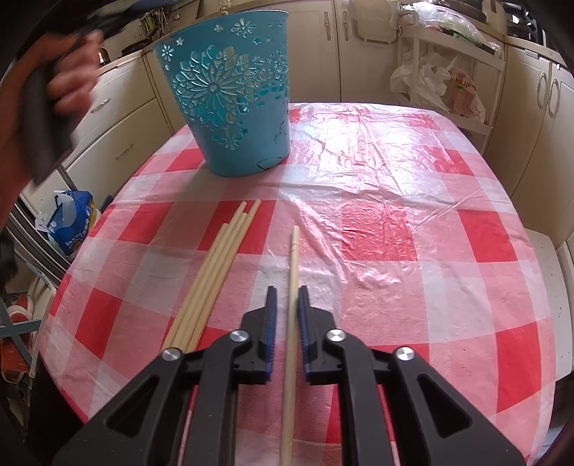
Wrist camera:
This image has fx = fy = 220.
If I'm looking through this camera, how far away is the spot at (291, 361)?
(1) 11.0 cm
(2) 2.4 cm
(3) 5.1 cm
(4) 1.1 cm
(1) 11.0 cm
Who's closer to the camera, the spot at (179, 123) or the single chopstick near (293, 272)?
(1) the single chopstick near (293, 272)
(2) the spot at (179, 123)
(1) the single chopstick near (293, 272)
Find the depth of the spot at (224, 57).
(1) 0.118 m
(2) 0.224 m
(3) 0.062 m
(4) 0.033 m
(1) 0.118 m
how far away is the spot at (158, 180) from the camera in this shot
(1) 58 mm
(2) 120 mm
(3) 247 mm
(3) 247 mm
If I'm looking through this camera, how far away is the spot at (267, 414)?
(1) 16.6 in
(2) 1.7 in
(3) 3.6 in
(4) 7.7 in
(3) 3.6 in
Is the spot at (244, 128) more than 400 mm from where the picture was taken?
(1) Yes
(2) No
(2) No
